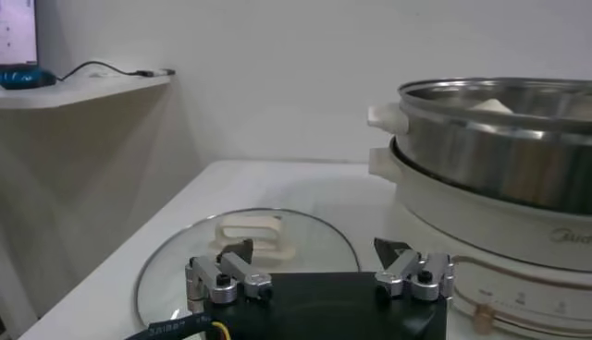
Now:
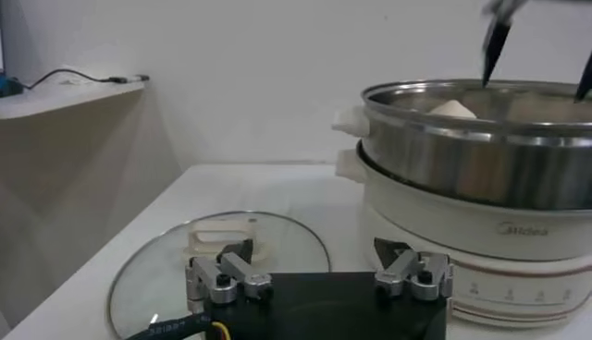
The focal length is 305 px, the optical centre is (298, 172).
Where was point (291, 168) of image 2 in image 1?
[314, 166]
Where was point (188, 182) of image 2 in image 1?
[210, 177]
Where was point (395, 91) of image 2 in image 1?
[433, 89]
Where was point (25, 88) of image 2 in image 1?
[57, 79]
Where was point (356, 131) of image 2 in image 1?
[394, 128]
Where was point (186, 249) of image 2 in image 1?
[212, 244]
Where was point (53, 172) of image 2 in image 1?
[79, 163]
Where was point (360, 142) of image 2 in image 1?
[393, 140]
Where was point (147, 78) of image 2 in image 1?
[173, 73]
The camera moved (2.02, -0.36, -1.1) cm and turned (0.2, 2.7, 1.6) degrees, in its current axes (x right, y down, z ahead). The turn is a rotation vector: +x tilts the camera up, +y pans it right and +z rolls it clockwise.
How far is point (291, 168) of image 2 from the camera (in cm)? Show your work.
Match in image 1: (314, 166)
Lens distortion: small
Corrected for the turn = (314, 166) rotated by (-0.2, -2.7, -1.6) degrees = (299, 167)
Shift in x = 299 - 291 = 8 px, too small to triangulate
Depth by eye ≈ 73.4 cm
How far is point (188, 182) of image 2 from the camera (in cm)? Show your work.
Match in image 1: (210, 177)
Lens distortion: small
Corrected for the turn = (210, 177) rotated by (-0.2, -2.7, -1.6) degrees = (194, 181)
Shift in x = 194 - 188 = 6 px, too small to triangulate
Depth by eye ≈ 68.3 cm
